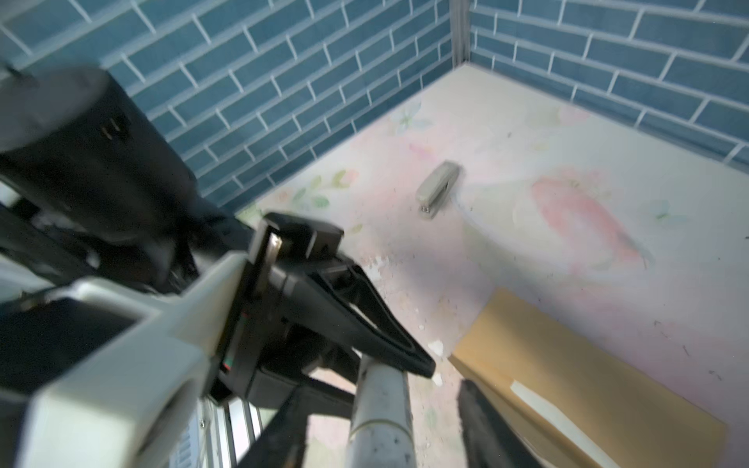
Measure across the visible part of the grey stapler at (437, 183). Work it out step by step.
True span ~ 10.0 cm
Edge pixels: (420, 213), (451, 161)
Span in the image = sqrt((451 - 420)**2 + (213 - 161)**2) = 61 px
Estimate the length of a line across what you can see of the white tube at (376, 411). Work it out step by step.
True span ~ 2.2 cm
Edge pixels: (353, 411), (410, 411)
Span in the image = 410 - 353 = 57 px
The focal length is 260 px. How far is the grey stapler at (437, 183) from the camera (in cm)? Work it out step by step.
Depth = focal length * true span / span in the image = 260 * 10.0 / 61 = 42.6 cm
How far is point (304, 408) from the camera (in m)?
0.085
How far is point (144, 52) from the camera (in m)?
0.434
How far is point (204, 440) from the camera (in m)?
0.361
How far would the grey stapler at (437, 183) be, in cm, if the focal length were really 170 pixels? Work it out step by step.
Depth = focal length * true span / span in the image = 170 * 10.0 / 61 = 27.9 cm
